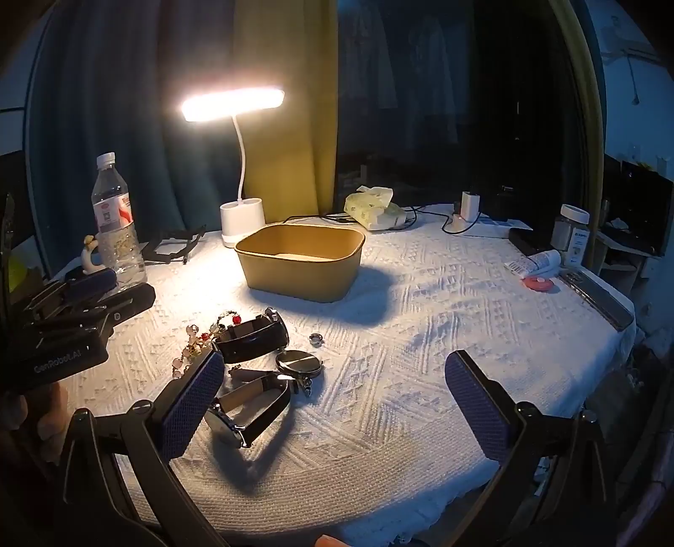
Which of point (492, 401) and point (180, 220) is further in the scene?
point (180, 220)

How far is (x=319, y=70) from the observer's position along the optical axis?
1.333ft

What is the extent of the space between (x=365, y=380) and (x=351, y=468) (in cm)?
8.0

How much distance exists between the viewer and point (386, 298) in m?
0.307

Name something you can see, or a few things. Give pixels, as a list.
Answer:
- small ring (316, 338)

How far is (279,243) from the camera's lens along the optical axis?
0.406m

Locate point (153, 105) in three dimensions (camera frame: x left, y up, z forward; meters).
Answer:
(0.391, 0.372, 0.356)

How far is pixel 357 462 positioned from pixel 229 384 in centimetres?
12.4

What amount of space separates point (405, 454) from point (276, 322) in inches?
5.73

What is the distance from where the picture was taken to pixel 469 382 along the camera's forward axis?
0.272 ft

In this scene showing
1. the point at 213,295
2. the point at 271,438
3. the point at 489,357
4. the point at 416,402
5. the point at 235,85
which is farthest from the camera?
the point at 235,85

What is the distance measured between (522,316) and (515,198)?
1.190ft

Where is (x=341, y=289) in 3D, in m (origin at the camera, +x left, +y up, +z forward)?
(-0.007, -0.013, 0.304)

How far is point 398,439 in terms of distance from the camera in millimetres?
152

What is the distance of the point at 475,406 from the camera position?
0.075 meters

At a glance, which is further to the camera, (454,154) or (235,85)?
(454,154)

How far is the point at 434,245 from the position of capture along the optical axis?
0.444m

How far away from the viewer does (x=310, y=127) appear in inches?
18.97
